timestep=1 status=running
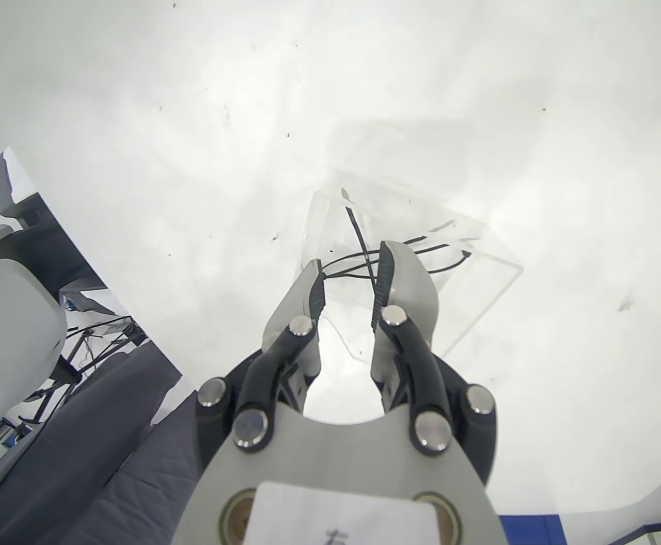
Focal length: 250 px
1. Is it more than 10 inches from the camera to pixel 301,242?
Nope
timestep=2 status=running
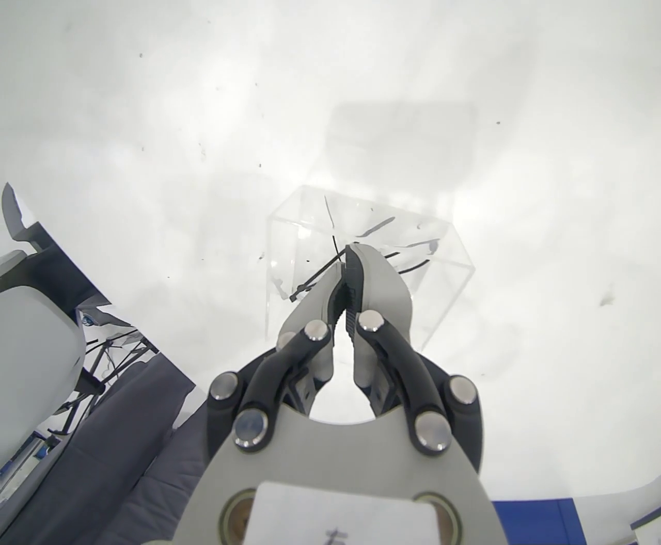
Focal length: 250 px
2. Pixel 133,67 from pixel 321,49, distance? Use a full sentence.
A straight line from pixel 133,67 to pixel 321,49 would be 4.0 inches long.
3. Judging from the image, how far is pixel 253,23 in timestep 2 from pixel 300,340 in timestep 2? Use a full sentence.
The real-world distance between pixel 253,23 in timestep 2 and pixel 300,340 in timestep 2 is approximately 5.2 inches.
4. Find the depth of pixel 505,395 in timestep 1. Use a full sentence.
The distance between the lens and pixel 505,395 in timestep 1 is 7.9 inches.
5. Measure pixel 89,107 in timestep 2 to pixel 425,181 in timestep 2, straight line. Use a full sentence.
The Euclidean distance from pixel 89,107 in timestep 2 to pixel 425,181 in timestep 2 measures 7.8 inches.
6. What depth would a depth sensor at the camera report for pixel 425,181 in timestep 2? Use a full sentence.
From the lens, pixel 425,181 in timestep 2 is about 5.0 inches away.
